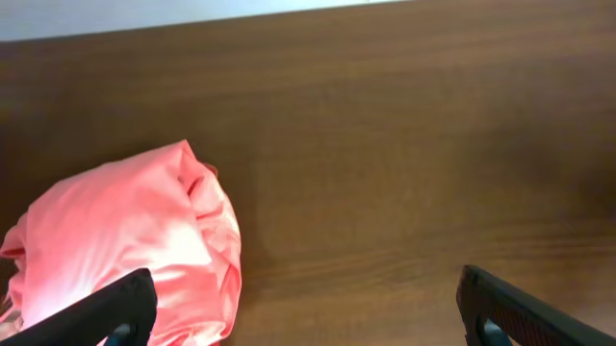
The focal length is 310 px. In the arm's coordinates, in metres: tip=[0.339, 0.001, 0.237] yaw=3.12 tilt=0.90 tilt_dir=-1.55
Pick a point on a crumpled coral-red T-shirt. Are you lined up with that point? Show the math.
Crumpled coral-red T-shirt: pixel (126, 239)
Going straight down, the gripper lands at: (317, 309)
Offset right in the picture: about -0.162 m
Offset up in the picture: about 0.050 m
Picture right, in the arm's axes = (cos(yaw), sin(yaw)) = (cos(3.12), sin(3.12)) = (-1.000, 0.022)
Picture up, in the arm's axes = (-sin(yaw), cos(yaw)) = (-0.022, -1.000)
Move = offset right * picture right + offset up * picture up = -0.162 * (-1.000, 0.022) + 0.050 * (-0.022, -1.000) = (0.161, -0.054) m
Goal = tip + move = (0.339, 0.001) + (0.161, -0.054) = (0.500, -0.053) m
Length of the move = sqrt(0.161^2 + (-0.054)^2) = 0.170 m
Lined up (within 0.02 m)? 0.170 >= 0.02, so no
